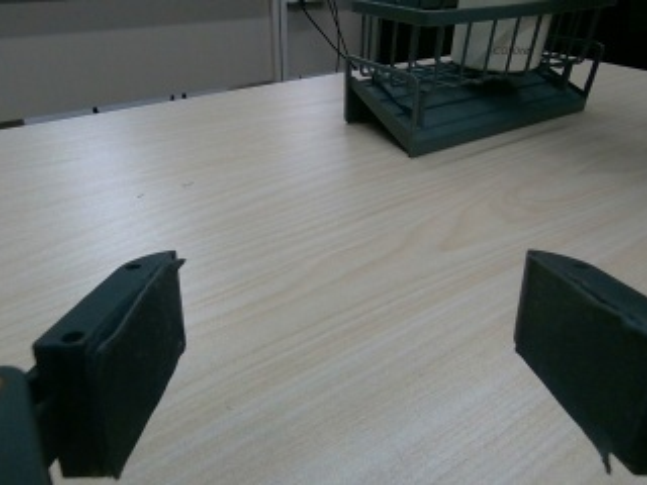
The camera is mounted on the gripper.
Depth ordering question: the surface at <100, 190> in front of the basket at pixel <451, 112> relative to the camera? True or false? True.
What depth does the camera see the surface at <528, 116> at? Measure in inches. It's about 17 inches away.
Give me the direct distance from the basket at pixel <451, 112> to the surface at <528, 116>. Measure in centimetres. Looks like 9 centimetres.
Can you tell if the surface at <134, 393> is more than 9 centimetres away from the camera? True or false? False.
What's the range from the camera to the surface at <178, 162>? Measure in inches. The depth is 14 inches.
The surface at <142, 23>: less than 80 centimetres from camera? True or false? False.
